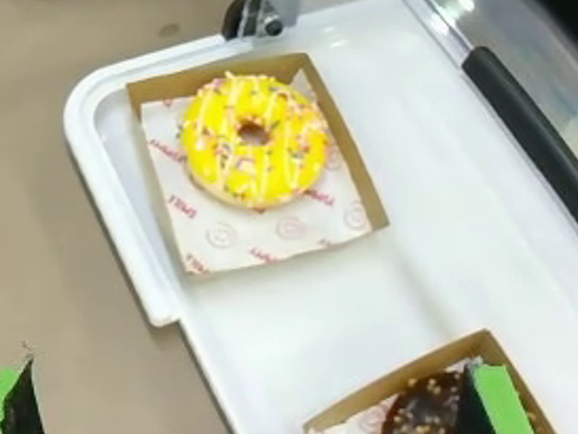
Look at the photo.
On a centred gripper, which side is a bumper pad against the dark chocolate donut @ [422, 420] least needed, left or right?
Left.
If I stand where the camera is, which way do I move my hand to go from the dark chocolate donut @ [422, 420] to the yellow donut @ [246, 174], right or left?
Left.
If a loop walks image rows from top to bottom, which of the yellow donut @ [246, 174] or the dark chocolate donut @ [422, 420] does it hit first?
The yellow donut.
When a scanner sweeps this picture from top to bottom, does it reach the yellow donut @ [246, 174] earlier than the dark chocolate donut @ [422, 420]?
Yes.
